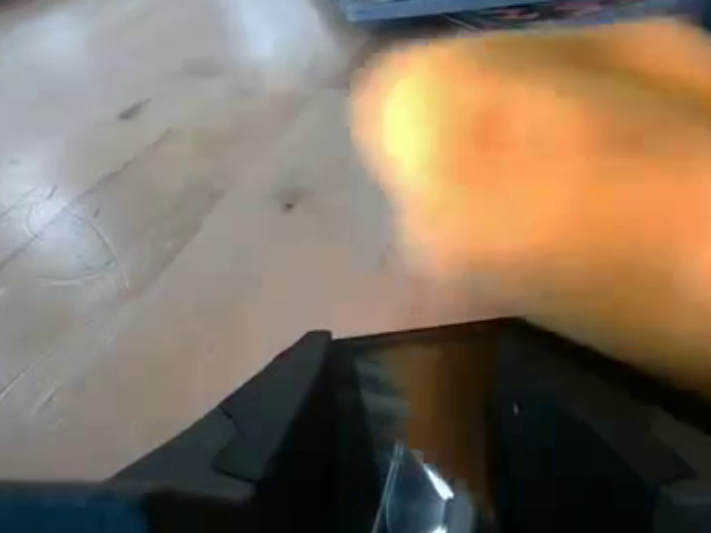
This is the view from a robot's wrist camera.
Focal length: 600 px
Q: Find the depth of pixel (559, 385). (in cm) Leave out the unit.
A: 8.2
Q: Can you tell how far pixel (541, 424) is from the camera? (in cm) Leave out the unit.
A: 8.3
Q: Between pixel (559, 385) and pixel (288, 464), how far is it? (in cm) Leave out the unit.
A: 3.8
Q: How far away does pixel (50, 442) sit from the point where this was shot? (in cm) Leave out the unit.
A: 11.6
